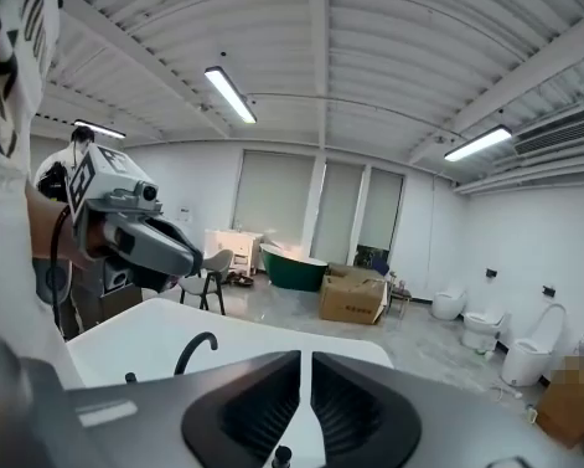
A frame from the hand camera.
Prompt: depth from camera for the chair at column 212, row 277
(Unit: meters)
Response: The depth is 1.71 m.

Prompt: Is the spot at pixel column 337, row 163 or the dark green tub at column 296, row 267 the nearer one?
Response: The dark green tub at column 296, row 267, I think.

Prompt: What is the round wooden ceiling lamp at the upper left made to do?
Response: It isn't round or wooden; it's a long, straight light fixture that lights the room.

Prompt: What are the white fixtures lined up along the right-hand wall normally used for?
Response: Going to the toilet

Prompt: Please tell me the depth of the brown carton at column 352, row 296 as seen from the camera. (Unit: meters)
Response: It's about 2.21 m away.

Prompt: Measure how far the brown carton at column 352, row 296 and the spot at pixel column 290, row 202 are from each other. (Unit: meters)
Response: Roughly 2.48 m in a straight line.

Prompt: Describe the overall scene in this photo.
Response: A bright room with white walls and a ribbed white ceiling holds several bathroom fixtures, including toilets along the right wall and a green tub near the covered windows. A large cardboard box sits on the shiny grey floor, and a white basin with a black curved faucet is in the foreground. Dark gripper jaws show at the bottom, and another handheld gripper device is visible on the left.

